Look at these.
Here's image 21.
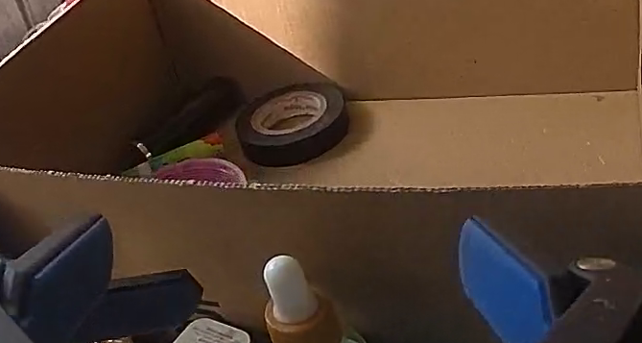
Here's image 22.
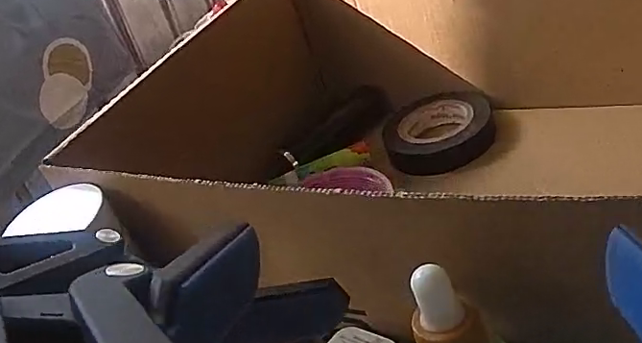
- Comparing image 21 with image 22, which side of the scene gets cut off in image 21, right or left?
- left
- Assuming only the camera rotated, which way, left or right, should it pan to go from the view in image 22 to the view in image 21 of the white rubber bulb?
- right
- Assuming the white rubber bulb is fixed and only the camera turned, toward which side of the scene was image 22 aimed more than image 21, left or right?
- left
